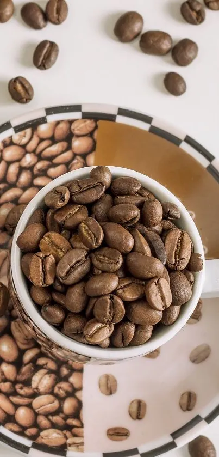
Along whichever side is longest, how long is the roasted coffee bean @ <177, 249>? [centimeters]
Looks like 1.2cm.
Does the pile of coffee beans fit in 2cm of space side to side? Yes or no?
No.
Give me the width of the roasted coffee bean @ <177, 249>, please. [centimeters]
Around 0.7cm across.
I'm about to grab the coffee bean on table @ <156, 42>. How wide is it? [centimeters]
About 1.0cm.
